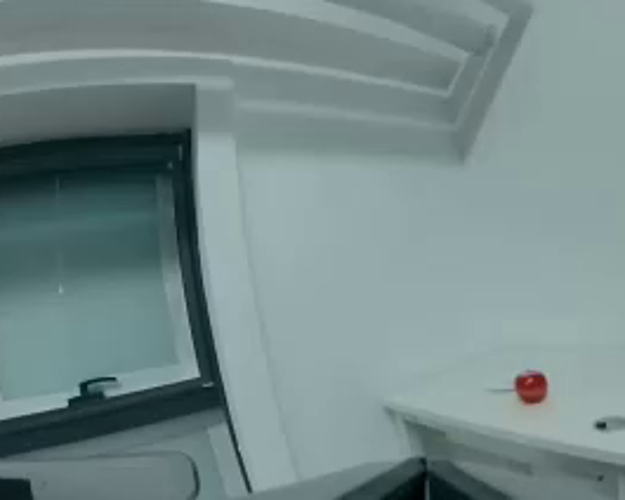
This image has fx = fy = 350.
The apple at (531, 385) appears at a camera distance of 69.5 cm.
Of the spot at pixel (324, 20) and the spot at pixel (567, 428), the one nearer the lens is the spot at pixel (567, 428).
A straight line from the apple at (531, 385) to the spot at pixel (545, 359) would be 32.5 cm long.
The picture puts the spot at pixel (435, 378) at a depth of 108.7 cm.
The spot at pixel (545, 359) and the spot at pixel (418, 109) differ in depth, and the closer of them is the spot at pixel (545, 359).
